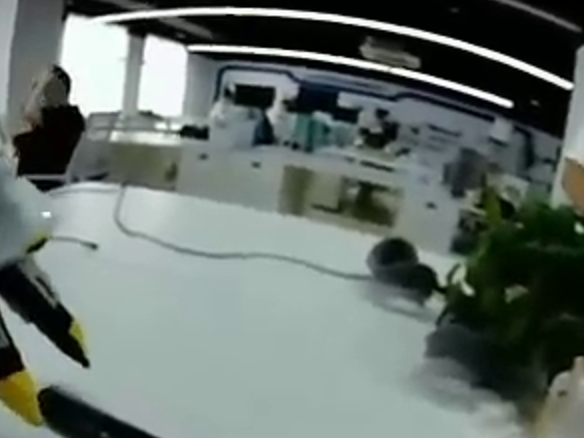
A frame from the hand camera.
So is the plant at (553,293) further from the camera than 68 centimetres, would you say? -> No
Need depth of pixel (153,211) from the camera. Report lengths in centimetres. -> Approximately 104.5 centimetres
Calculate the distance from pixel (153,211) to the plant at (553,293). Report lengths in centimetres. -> Approximately 90.7 centimetres
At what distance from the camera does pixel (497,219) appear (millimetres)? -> Approximately 581 millimetres
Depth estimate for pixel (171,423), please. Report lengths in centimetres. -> Approximately 33.6 centimetres
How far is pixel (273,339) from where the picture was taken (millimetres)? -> Approximately 519 millimetres
